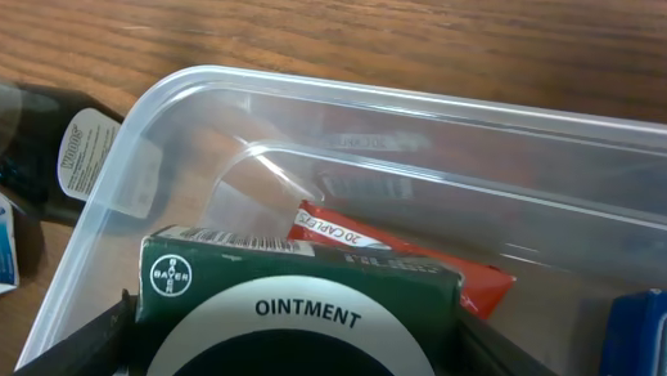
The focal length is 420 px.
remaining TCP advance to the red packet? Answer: Roughly 1.9 inches.
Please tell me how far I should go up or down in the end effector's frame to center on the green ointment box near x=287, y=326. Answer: Offset is 0.6 inches up.
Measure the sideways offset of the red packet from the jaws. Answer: It comes to 0.4 inches right.
